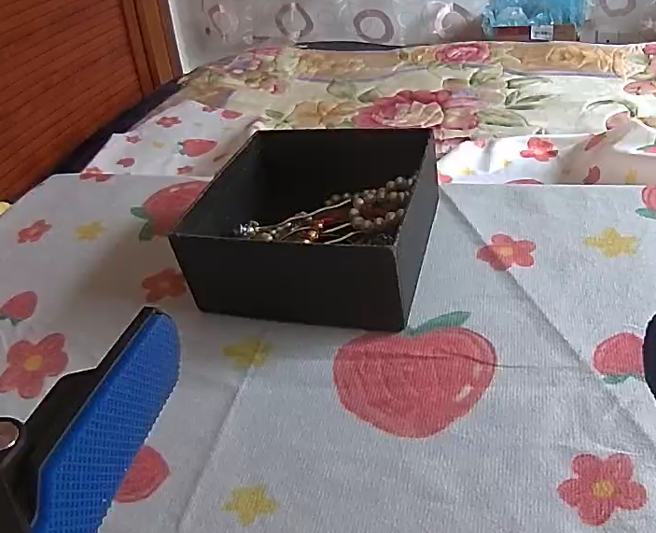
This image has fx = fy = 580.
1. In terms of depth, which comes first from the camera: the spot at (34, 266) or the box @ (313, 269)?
Should be the box @ (313, 269).
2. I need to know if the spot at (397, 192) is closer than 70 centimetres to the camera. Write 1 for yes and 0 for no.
1
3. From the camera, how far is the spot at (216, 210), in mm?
It's 353 millimetres away.
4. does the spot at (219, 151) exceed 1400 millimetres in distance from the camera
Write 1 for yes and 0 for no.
0
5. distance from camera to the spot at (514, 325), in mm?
Roughly 292 millimetres from the viewpoint.
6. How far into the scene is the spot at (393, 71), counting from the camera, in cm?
About 137.6 centimetres.
